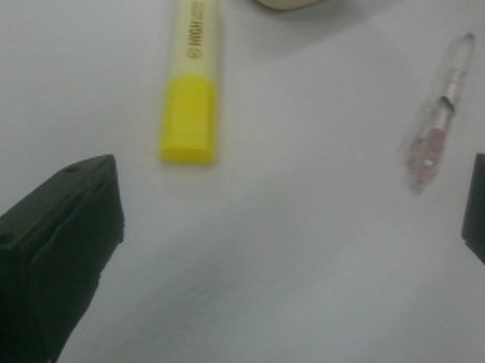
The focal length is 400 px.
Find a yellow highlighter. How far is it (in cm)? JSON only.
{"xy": [188, 137], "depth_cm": 16.8}
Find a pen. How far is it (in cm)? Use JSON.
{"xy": [425, 147], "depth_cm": 19.6}
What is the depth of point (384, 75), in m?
0.237
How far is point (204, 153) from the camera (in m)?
0.169
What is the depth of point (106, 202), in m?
0.085
